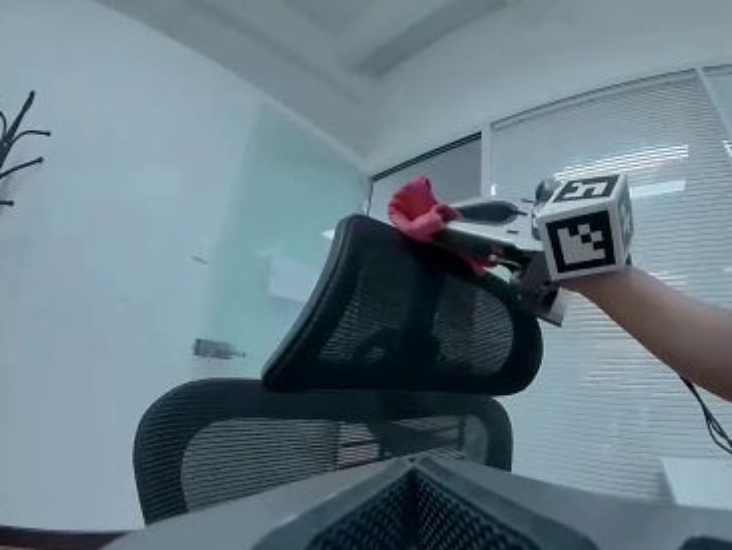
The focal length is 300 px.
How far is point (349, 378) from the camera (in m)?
0.267
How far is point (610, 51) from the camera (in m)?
1.111
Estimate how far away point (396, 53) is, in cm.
211.3
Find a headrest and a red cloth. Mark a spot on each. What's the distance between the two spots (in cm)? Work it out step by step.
Headrest: at (406, 318), depth ≈ 32.0 cm
Red cloth: at (418, 207), depth ≈ 32.5 cm
Gap in the image plane ≈ 12.2 cm
Depth gap = 32.5 - 32.0 = 0.5 cm
Straight-line distance = sqrt(gap in the image plane^2 + depth gap^2) = sqrt(12.2^2 + 0.5^2) = 12.2 cm
